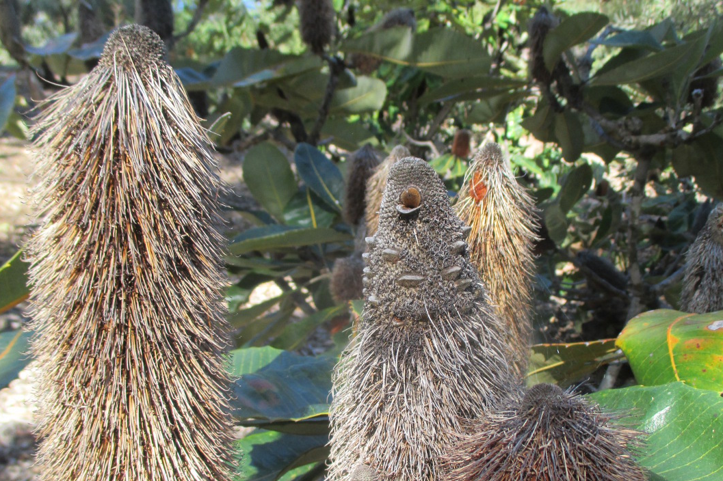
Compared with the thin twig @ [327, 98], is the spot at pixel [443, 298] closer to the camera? Yes
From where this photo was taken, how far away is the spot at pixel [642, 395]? 36.5 centimeters
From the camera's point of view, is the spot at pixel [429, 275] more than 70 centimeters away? No
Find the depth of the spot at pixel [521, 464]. 29.7 centimeters
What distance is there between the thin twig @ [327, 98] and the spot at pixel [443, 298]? 44.9 centimeters
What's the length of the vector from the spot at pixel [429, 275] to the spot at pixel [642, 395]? 12.3 centimeters
